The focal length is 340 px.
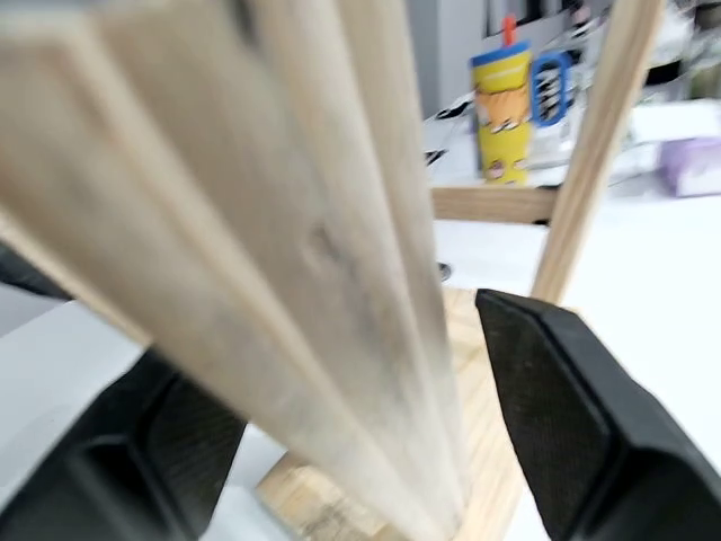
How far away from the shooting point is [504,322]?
8.3 centimetres

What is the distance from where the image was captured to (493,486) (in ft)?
0.671

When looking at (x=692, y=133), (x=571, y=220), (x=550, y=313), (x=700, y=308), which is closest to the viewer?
(x=550, y=313)

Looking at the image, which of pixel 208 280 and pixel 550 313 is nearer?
pixel 208 280

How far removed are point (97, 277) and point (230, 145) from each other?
21 mm

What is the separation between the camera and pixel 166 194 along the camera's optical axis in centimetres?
3.8

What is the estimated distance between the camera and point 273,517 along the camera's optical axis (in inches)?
8.90

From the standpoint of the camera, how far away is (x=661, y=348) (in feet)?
0.826

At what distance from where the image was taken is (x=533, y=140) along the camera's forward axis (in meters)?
0.598

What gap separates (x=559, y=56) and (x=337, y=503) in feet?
1.999

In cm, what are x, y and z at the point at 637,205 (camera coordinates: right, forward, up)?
(34.1, 43.3, 10.2)

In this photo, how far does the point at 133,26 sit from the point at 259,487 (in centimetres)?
26.5

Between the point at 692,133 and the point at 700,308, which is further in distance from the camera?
the point at 692,133

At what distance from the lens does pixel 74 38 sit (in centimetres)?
2.9

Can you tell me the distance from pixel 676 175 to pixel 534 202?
0.363 meters

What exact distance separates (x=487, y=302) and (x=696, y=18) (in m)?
0.779

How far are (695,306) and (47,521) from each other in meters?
0.385

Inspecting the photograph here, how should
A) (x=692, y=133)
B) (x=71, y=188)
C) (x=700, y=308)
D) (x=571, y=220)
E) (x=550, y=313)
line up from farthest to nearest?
(x=692, y=133) → (x=700, y=308) → (x=571, y=220) → (x=550, y=313) → (x=71, y=188)

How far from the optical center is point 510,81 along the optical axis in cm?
49.3

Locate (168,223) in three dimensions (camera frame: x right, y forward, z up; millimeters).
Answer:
(-23, 39, 7)

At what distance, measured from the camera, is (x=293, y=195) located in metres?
0.048

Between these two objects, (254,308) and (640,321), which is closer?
(254,308)

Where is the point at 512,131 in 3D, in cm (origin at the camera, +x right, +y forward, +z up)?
(22.3, 53.0, 23.9)
